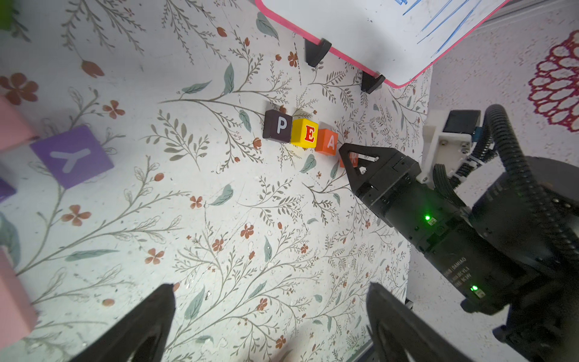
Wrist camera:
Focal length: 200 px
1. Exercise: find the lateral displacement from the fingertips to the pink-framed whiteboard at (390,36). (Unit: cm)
15.3 cm right
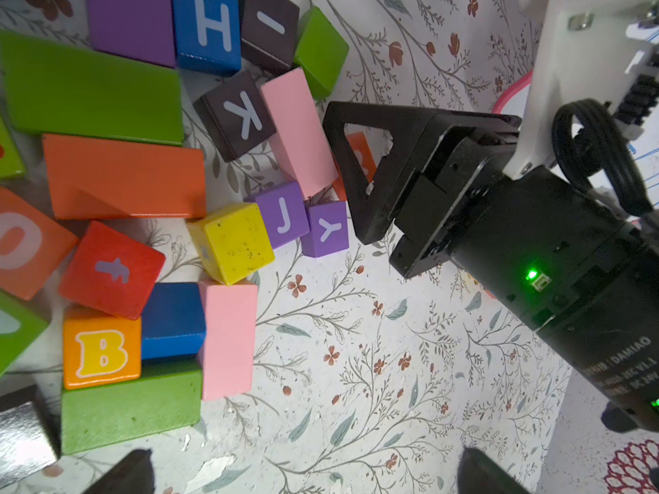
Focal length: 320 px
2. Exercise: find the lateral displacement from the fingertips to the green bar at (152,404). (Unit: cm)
7.9 cm left
